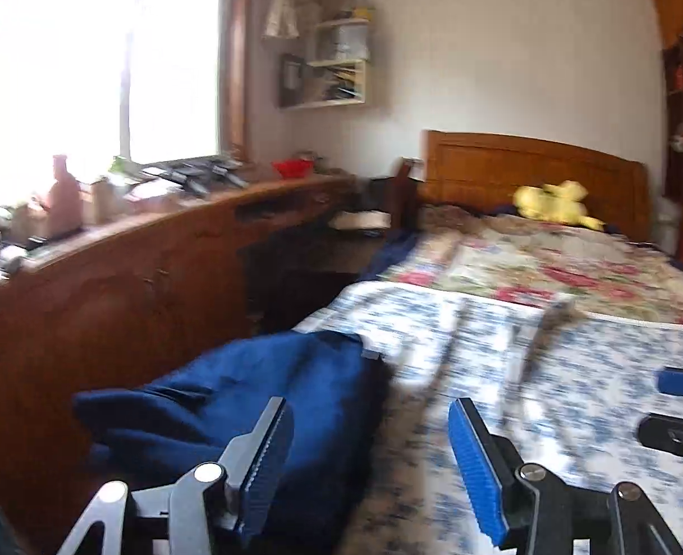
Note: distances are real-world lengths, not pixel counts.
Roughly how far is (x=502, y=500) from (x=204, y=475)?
0.237 ft

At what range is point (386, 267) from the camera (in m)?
1.083

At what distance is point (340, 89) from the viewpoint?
1871 mm

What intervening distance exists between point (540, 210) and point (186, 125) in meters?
1.826

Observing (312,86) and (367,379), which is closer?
(367,379)

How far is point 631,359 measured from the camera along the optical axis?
51.5 centimetres

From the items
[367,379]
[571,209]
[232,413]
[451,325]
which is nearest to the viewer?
[232,413]

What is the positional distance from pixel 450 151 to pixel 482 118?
0.999 ft

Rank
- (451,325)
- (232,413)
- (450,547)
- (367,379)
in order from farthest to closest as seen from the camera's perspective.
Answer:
1. (451,325)
2. (367,379)
3. (232,413)
4. (450,547)

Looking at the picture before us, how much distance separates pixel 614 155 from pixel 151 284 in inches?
95.49

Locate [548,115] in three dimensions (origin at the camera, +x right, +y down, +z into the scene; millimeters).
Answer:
(1210, -1029, 1658)

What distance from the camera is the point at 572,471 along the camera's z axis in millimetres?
294

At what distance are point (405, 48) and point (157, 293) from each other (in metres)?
1.992

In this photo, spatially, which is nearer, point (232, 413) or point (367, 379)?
point (232, 413)

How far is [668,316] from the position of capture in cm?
66.1

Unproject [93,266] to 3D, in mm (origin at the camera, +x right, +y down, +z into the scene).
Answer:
(-540, -41, 608)

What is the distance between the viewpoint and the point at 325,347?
1.470ft

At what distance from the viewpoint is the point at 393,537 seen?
254 mm

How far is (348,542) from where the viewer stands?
25.6cm

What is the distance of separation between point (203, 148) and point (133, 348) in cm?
121.6

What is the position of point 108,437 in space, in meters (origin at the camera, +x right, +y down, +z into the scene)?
(-0.189, 0.117, 0.205)

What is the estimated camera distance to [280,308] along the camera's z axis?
1.421 metres

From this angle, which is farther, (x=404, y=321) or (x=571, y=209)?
(x=571, y=209)
